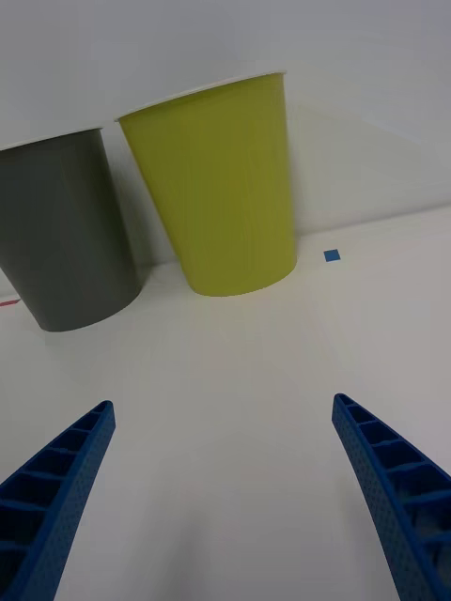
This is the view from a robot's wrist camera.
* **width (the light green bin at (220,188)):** 167 mm
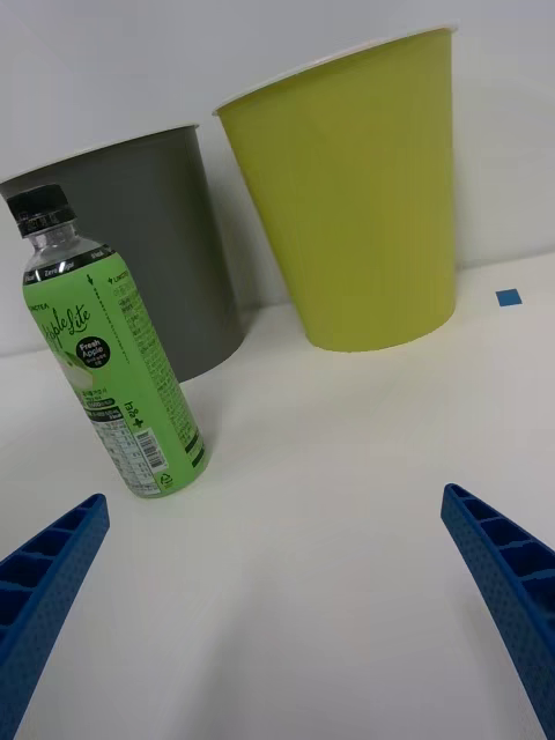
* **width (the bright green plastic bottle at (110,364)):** 60 mm
